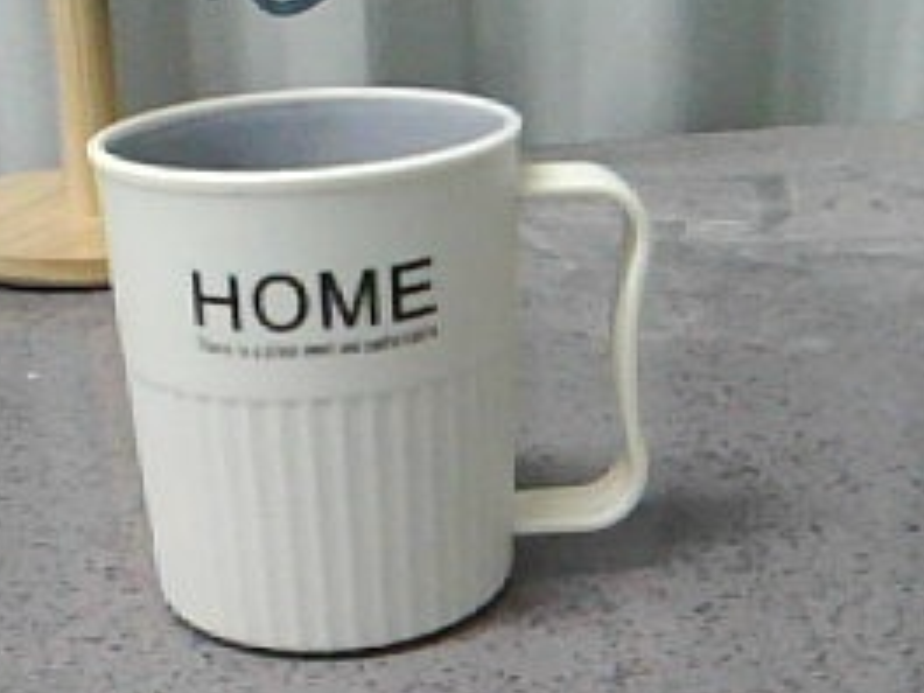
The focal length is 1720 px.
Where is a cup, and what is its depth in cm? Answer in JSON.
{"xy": [316, 372], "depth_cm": 31.4}
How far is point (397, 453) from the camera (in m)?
0.32
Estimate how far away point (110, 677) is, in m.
0.34
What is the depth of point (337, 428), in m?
0.32
